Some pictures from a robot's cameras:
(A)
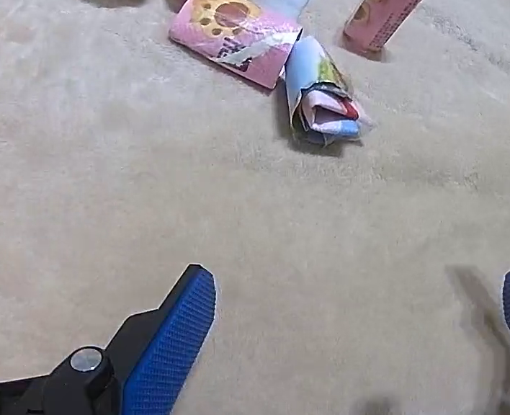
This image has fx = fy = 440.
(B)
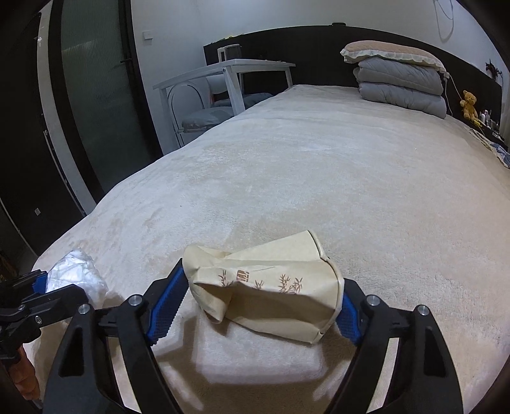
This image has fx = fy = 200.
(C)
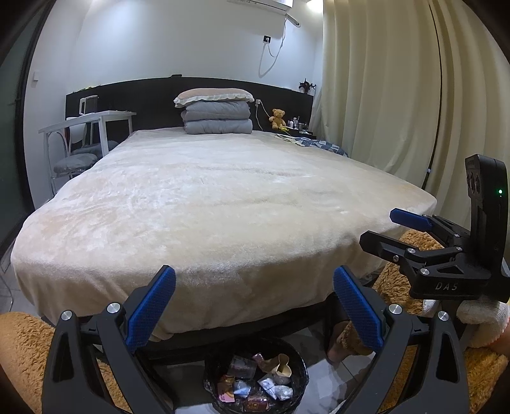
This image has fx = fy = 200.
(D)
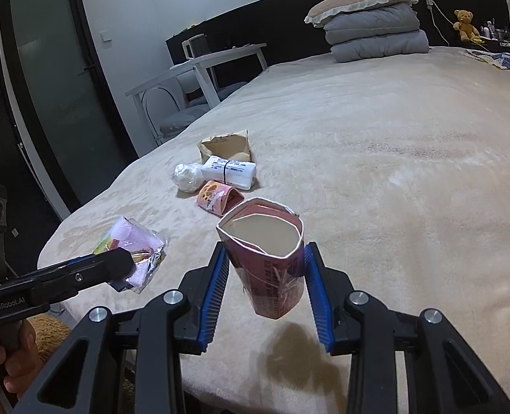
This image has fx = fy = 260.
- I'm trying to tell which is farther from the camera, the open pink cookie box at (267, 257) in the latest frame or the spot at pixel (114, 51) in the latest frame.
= spot at pixel (114, 51) in the latest frame
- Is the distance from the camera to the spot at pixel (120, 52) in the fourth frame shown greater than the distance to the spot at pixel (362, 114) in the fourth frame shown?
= yes
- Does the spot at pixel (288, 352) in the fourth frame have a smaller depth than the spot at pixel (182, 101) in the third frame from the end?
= yes
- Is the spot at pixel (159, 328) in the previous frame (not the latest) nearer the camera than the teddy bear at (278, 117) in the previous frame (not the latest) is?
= yes
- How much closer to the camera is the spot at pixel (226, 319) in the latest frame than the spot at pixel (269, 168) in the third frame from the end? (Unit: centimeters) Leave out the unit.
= 7.5
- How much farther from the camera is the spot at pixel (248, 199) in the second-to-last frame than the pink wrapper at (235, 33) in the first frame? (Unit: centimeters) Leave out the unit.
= 19.8
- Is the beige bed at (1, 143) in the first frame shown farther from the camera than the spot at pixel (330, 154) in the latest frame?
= no
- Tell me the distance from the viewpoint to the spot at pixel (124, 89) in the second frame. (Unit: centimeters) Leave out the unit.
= 98.8
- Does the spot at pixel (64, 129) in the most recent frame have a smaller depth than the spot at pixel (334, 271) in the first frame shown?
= no
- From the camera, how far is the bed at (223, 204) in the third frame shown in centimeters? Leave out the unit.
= 37.1
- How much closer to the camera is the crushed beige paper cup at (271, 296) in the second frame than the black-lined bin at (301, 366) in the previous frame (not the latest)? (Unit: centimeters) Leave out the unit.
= 27.4
